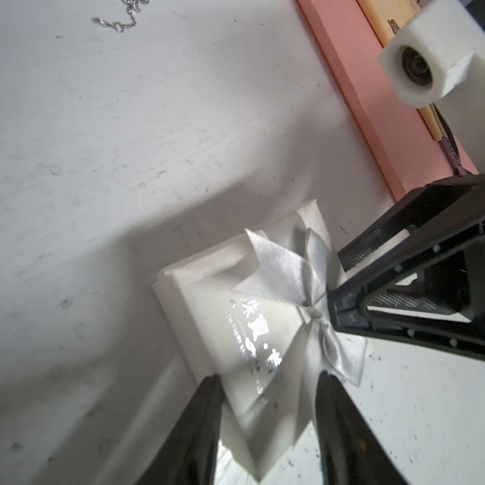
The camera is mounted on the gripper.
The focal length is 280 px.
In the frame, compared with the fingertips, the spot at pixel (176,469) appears lower.
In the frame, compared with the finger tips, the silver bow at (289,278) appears higher.
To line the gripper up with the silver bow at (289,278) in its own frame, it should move 0.008m to the right and 0.023m up.
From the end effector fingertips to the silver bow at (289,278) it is 0.036m.
